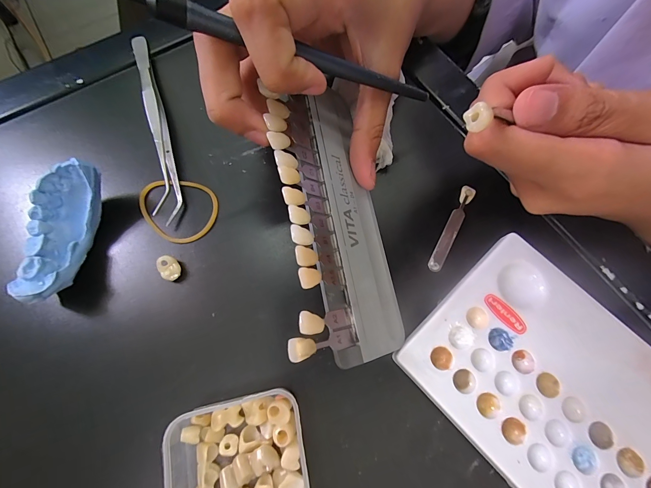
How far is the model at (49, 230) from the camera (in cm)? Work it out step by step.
Opposite edges: (76, 159), (41, 299)
Real span parallel to the image plane ≈ 7.2 cm
Span in pixels = √((76 - 41)² + (299 - 159)²) = 144 px
Focal length ≈ 290 px
Distance = focal length × real span / span in pixels = 290 × 7.2 / 144 = 14.5 cm
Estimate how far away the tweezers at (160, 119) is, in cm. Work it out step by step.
Opposite edges: (145, 38), (169, 225)
Real span parallel to the image plane ≈ 11.9 cm
Span in pixels = √((169 - 145)² + (225 - 38)²) = 189 px
Distance = focal length × real span / span in pixels = 290 × 11.9 / 189 = 18.3 cm
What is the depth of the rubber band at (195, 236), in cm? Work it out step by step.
Opposite edges: (139, 207), (219, 207)
Real span parallel to the image plane ≈ 4.6 cm
Span in pixels = 219 - 139 = 80 px
Distance = focal length × real span / span in pixels = 290 × 4.6 / 80 = 16.7 cm
